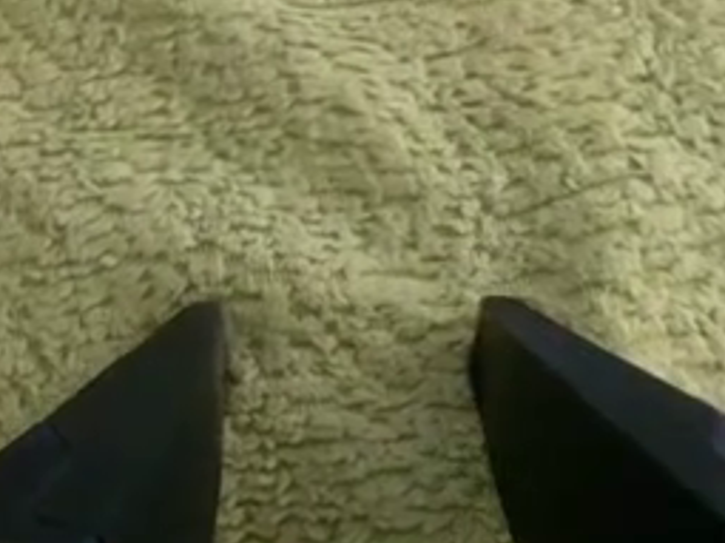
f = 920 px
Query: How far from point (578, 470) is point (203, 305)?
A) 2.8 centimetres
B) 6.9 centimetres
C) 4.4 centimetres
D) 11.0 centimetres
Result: C
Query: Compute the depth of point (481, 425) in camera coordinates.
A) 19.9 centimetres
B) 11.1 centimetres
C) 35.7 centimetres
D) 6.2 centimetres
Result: B
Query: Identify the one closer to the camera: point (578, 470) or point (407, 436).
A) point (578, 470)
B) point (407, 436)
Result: A
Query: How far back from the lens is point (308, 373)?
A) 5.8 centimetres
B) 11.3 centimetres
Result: B
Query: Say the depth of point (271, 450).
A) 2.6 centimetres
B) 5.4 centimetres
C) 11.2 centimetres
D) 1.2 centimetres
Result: C
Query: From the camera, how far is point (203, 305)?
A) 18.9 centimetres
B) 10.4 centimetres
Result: B
